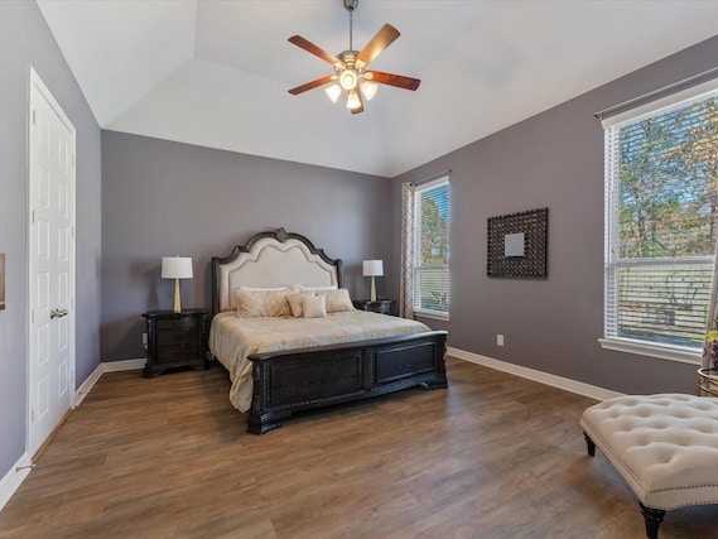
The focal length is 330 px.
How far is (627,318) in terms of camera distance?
10.2ft

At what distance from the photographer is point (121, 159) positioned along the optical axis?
405cm

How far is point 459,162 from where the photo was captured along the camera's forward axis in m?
4.77

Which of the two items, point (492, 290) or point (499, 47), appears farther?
point (492, 290)

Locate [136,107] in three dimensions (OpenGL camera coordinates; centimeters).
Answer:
(-269, 195, -397)

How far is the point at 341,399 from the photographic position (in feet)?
9.51

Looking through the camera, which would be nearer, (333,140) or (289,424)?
(289,424)

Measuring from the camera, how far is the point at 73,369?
114 inches

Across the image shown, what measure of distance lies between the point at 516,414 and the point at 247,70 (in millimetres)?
4740

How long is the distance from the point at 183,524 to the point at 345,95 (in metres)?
4.84

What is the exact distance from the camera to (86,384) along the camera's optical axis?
10.8ft

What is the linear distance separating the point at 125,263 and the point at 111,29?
2515 millimetres

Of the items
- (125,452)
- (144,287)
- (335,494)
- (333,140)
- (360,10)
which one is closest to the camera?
(335,494)

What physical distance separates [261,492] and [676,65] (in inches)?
170

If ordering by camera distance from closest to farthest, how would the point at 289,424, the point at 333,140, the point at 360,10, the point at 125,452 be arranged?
the point at 125,452 < the point at 289,424 < the point at 360,10 < the point at 333,140

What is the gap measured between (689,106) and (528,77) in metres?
1.37

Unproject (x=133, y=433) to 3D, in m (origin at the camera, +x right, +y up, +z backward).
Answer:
(-1.69, -1.23, -2.46)

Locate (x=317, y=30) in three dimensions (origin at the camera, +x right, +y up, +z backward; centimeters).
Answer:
(-43, 245, -342)

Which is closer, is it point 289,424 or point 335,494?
point 335,494

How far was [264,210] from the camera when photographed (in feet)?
16.2

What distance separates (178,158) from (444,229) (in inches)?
152

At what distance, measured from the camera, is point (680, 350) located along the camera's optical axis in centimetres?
274

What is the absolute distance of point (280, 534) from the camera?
1538 millimetres
